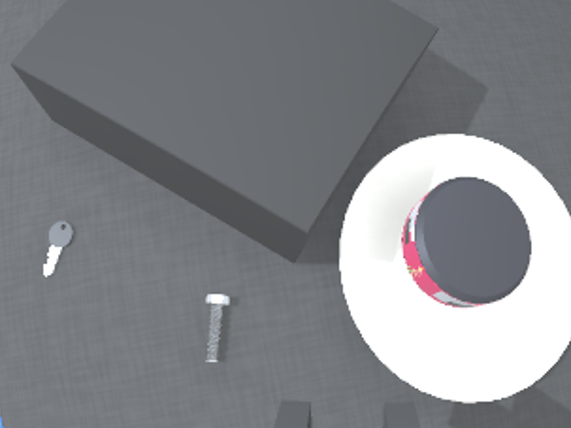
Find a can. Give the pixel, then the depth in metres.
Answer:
(466,244), 0.282 metres

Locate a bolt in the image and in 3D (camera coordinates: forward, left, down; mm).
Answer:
[215,325], at (288, 44, 68)

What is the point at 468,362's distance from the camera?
29.0cm

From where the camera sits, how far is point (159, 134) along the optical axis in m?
0.245

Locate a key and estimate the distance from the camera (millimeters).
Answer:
(57, 244), 301 millimeters

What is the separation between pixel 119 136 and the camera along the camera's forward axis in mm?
267

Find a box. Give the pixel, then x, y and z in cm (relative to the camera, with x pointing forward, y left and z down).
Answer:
(227,72), at (25.8, 3.3, -7.9)

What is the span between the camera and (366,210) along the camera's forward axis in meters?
0.309

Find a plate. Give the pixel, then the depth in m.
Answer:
[434, 329], 0.301 m

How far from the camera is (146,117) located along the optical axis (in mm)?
247

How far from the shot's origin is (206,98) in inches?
9.95

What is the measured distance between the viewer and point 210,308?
0.982 ft

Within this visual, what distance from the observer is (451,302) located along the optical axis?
289 mm

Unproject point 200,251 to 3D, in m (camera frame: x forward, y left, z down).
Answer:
(0.309, 0.056, 0.024)
